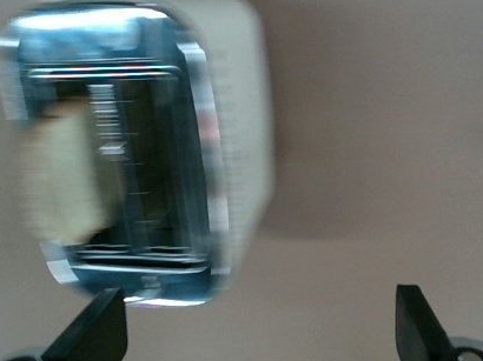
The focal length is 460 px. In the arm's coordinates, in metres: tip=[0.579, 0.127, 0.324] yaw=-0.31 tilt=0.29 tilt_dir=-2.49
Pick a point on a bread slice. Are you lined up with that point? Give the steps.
Bread slice: pixel (63, 171)
Going straight down, the gripper lands at: (335, 83)
Error right in the image ≈ -0.175 m
Error up in the image ≈ -0.018 m
Image right, in the arm's axes = (cos(yaw), sin(yaw)) = (cos(-0.31), sin(-0.31)) = (0.952, -0.305)
Image up, in the arm's axes = (-sin(yaw), cos(yaw)) = (0.305, 0.952)
Move = error right × image right + error up × image up = -0.175 × (0.952, -0.305) + (-0.018) × (0.305, 0.952) = (-0.172, 0.036) m
Target = tip + move = (0.579, 0.127) + (-0.172, 0.036) = (0.407, 0.163) m
Length of the move = √((-0.172)² + 0.036²) = 0.176 m
Lined up (within 0.02 m)? 0.176 ≥ 0.02, so no
